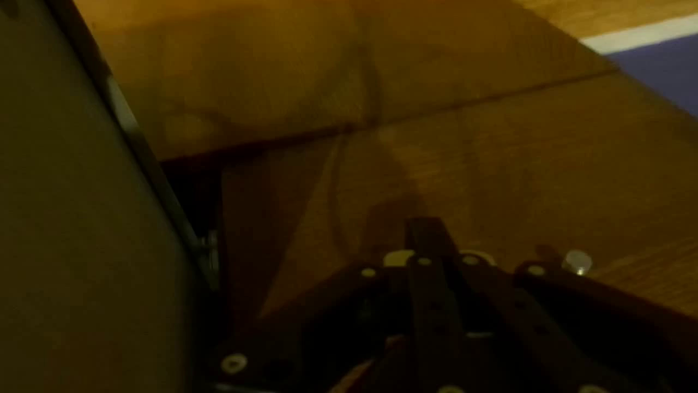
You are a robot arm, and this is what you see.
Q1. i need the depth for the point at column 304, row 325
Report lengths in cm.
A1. 9.7 centimetres

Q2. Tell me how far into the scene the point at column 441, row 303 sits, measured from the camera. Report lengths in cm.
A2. 9.8 centimetres

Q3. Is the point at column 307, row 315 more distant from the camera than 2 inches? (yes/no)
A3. yes

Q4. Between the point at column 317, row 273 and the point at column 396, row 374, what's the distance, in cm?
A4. 15.0 centimetres

